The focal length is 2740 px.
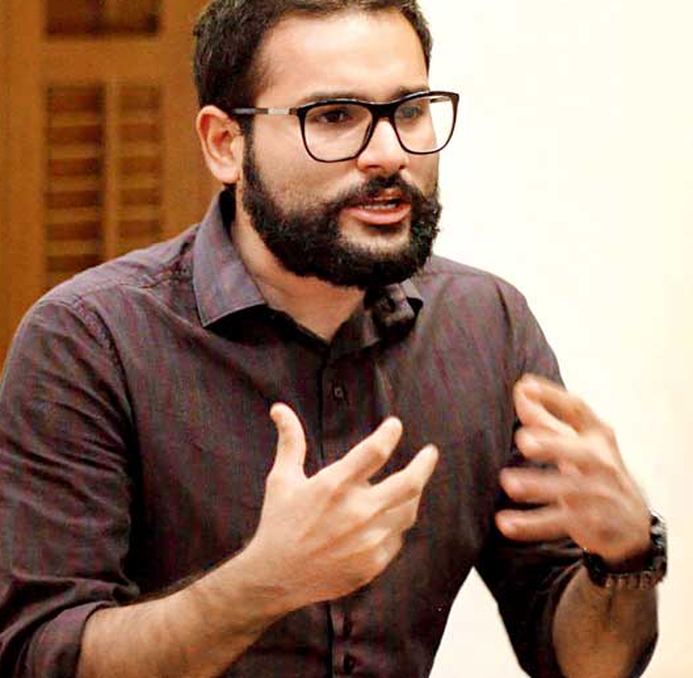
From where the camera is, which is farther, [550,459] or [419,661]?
[419,661]

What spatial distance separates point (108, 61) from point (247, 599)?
127 inches

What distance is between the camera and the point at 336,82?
290 centimetres

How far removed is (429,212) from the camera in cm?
299

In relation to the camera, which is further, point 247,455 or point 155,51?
point 155,51

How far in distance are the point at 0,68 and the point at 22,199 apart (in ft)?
0.88

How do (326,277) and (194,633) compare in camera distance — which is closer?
(194,633)

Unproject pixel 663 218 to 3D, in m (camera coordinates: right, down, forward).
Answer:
(0.49, -0.19, 4.29)

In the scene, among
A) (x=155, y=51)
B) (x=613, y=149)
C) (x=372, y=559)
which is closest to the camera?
(x=372, y=559)

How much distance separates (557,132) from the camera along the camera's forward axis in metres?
4.44

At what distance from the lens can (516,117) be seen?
14.7 ft

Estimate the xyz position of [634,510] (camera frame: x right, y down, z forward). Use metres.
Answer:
(0.28, 0.16, 2.63)

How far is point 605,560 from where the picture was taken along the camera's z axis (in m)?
2.74

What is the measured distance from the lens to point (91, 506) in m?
2.73

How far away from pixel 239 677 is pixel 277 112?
2.02 feet

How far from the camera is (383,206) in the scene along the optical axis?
2.92 m

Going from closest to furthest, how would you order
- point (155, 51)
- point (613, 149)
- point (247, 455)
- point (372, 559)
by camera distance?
point (372, 559), point (247, 455), point (613, 149), point (155, 51)

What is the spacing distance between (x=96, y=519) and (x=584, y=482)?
0.50m

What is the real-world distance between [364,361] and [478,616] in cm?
151

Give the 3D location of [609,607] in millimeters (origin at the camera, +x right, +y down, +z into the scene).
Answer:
(273, 279, 2850)

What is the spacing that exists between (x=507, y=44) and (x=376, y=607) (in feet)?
5.69

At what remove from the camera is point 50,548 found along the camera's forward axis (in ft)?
8.81

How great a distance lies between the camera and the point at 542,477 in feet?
8.52
